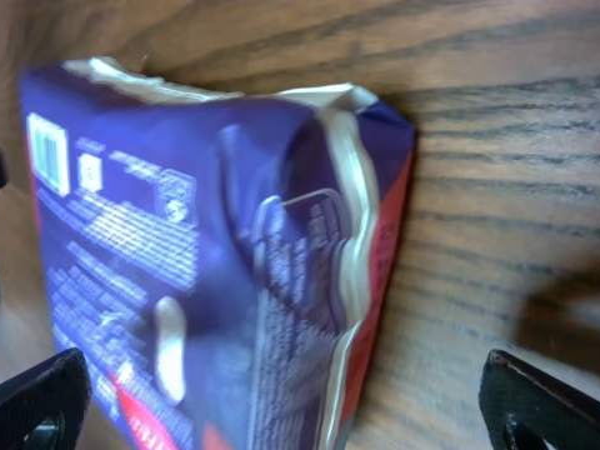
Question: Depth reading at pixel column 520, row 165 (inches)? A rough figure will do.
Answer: 4

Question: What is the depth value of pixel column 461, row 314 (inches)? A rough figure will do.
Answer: 4

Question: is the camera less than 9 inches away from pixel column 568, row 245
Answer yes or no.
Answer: Yes

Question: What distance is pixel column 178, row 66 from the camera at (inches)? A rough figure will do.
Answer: 6

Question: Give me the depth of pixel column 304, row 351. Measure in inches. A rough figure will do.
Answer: 4

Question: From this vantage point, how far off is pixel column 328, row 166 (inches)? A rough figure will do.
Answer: 3

